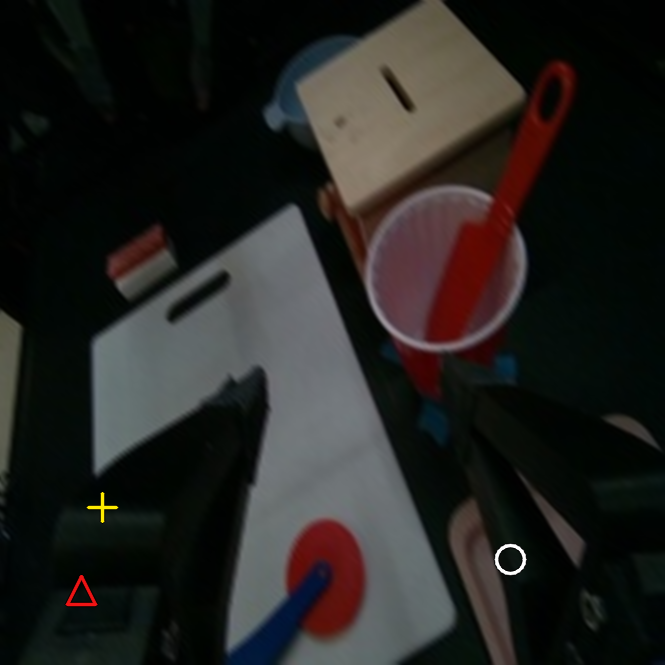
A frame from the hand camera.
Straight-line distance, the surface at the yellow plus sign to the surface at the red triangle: 0.4 inches.
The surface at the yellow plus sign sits 2.8 inches from the camera.
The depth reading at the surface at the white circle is 4.1 inches.
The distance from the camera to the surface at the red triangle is 2.7 inches.
